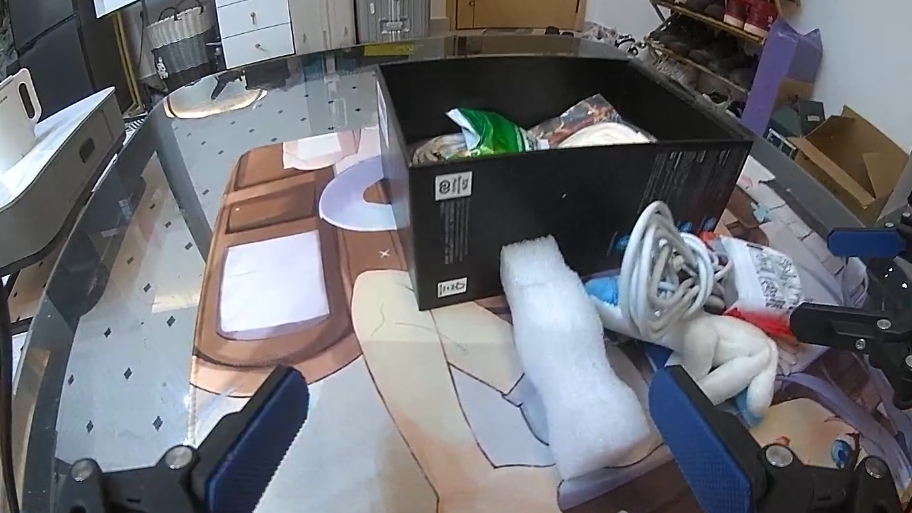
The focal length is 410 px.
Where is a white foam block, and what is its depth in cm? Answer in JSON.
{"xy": [598, 424], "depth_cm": 10.9}
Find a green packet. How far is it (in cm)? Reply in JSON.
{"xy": [491, 133], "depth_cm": 21.4}
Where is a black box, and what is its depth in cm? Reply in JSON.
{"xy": [457, 212], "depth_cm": 14.6}
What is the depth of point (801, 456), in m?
0.122
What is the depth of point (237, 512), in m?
0.059
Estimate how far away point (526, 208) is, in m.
0.155
